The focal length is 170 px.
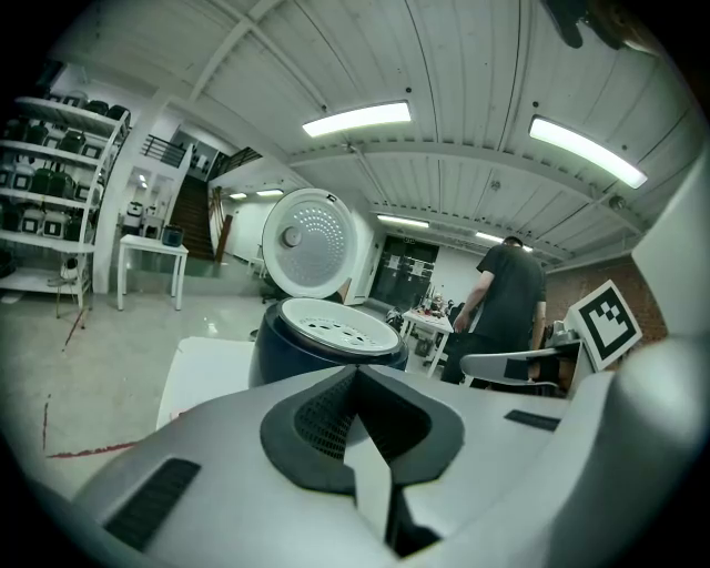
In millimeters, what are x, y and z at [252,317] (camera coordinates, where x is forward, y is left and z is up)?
(2143, 1480, -481)

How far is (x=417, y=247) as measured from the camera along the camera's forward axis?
14.726 ft

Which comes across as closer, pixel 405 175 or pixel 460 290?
pixel 405 175

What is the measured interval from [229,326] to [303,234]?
206.0 centimetres

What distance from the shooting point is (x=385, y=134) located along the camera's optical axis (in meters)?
1.700

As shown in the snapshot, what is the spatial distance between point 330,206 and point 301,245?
12.3cm

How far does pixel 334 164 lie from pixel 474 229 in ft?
10.090

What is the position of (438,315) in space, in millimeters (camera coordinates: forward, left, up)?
(2436, -1284, -491)

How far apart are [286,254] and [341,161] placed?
3.028 meters

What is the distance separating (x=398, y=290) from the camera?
471.6 centimetres

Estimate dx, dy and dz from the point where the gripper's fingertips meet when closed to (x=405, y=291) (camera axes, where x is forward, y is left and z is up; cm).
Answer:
(453.2, -138.6, -14.7)

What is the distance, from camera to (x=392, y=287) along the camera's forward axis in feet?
15.724

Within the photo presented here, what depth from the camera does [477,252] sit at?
12.775 ft

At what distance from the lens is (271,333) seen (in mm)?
204

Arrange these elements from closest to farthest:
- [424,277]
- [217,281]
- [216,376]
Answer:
[216,376]
[217,281]
[424,277]

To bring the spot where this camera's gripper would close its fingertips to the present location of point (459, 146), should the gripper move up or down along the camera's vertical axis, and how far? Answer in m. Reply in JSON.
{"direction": "up", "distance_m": 1.644}

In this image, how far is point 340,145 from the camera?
7.034ft

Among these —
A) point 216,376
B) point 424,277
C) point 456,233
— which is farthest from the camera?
point 424,277

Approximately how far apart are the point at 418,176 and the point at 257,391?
10.322 feet

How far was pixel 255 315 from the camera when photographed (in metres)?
2.246

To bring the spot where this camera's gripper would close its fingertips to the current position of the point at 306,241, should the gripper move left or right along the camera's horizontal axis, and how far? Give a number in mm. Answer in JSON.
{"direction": "left", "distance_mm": 123}

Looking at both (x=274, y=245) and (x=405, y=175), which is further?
(x=405, y=175)

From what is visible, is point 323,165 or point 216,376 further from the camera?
point 323,165

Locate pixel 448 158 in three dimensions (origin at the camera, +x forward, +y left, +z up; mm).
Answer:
(1556, -1092, 1495)

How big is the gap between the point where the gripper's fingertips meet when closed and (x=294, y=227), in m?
0.316

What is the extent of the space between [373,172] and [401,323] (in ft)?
9.151

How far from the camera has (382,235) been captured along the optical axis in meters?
4.895
